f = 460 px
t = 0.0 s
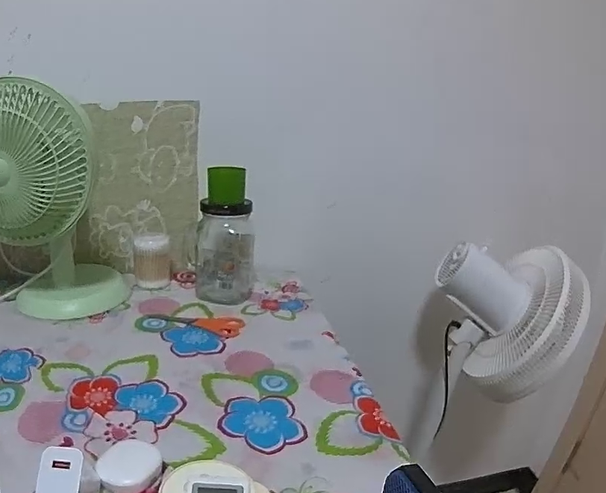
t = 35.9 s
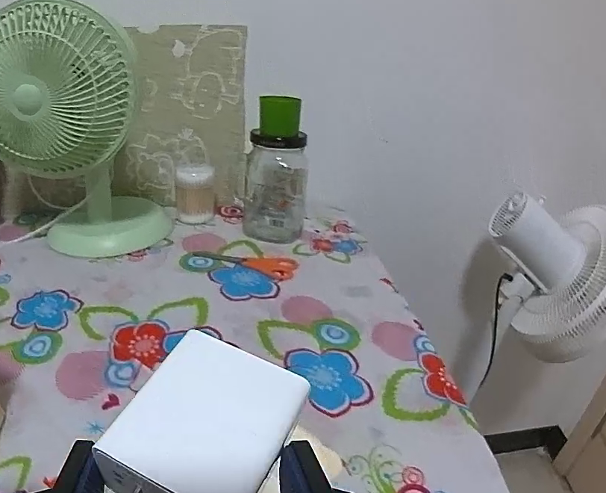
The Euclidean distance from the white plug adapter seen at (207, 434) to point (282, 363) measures 29.7 cm.
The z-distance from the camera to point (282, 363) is 39.1 cm.
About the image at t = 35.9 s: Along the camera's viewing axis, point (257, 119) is 68.1 cm out.
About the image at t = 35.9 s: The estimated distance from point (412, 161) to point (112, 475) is 73.4 cm.
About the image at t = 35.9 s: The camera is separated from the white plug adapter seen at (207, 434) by 9.9 cm.
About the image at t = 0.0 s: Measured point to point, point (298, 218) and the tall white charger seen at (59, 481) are 61.0 cm apart.
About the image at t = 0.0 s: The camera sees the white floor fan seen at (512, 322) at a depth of 71.9 cm.
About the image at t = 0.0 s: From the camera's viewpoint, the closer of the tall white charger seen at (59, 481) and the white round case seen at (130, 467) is the tall white charger.
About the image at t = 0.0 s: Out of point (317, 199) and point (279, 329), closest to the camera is point (279, 329).
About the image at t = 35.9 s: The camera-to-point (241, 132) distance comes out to 68.5 cm.
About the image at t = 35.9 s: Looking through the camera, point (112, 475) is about 9.3 cm away.
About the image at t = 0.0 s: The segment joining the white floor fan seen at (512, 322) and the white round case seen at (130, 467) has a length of 64.8 cm.
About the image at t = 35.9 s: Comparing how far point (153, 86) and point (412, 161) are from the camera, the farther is point (412, 161).
